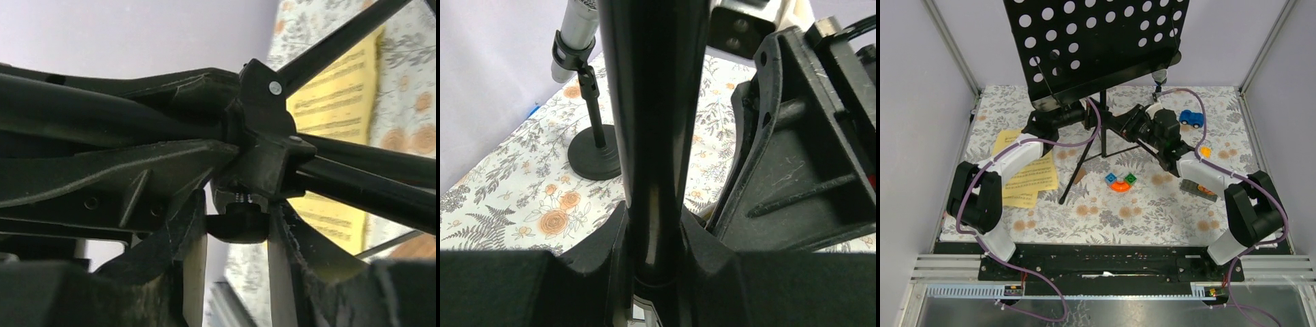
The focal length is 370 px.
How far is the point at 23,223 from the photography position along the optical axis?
0.541ft

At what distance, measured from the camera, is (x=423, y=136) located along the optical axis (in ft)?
1.123

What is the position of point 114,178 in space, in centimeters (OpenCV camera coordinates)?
(-4.0, 0.6, 14.7)

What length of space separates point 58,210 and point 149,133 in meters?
0.057

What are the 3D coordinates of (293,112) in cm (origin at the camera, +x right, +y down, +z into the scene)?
(12.3, -8.2, 58.4)

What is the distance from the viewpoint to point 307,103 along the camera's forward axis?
1.806 ft

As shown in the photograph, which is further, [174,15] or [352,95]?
[174,15]

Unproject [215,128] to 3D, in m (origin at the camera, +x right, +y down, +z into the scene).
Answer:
(-0.001, -0.014, 0.148)

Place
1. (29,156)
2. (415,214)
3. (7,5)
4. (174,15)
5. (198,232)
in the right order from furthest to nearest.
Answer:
(174,15), (7,5), (29,156), (415,214), (198,232)

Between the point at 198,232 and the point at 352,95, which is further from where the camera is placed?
the point at 352,95

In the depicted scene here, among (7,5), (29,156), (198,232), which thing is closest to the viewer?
(198,232)

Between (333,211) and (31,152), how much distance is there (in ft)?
1.243

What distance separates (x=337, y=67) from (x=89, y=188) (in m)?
0.410

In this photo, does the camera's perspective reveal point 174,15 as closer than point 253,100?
No

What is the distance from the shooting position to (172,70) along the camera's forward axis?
0.709 metres

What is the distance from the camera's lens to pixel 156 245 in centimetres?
9.0

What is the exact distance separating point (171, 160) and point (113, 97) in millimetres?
34

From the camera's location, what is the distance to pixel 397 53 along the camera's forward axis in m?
0.387

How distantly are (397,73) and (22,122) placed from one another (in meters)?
0.374

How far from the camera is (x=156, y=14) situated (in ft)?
2.241

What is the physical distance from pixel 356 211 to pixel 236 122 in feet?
1.026

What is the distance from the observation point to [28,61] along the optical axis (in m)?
0.634

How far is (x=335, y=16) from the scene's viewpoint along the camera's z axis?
0.511 metres
